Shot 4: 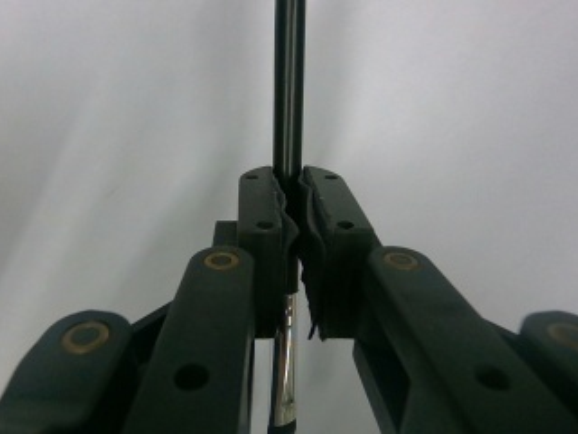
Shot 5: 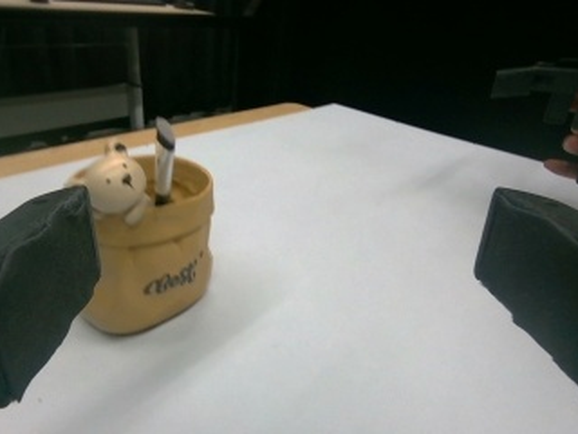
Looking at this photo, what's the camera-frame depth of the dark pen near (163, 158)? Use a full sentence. The z-distance from the camera to the dark pen near (163, 158) is 15.1 centimetres.
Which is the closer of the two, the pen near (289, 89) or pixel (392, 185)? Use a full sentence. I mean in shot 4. Of the pen near (289, 89) and pixel (392, 185), the shallower in depth is the pen near (289, 89).
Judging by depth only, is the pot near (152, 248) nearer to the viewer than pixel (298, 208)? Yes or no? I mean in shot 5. yes
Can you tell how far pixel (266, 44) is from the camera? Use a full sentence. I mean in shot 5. The distance from the camera to pixel (266, 44) is 144.6 centimetres.
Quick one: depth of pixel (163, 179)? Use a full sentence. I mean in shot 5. The image puts pixel (163, 179) at a depth of 16.5 centimetres.
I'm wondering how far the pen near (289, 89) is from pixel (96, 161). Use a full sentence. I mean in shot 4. Measured point to point, pixel (96, 161) and the pen near (289, 89) are 7.3 centimetres apart.
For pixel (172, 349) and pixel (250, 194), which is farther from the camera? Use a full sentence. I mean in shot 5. For pixel (172, 349) versus pixel (250, 194), the deeper object is pixel (250, 194).
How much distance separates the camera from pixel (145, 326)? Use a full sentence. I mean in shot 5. The image puts pixel (145, 326) at a depth of 20.9 centimetres.
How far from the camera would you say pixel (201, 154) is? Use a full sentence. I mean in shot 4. The distance between the lens and pixel (201, 154) is 13.2 centimetres.
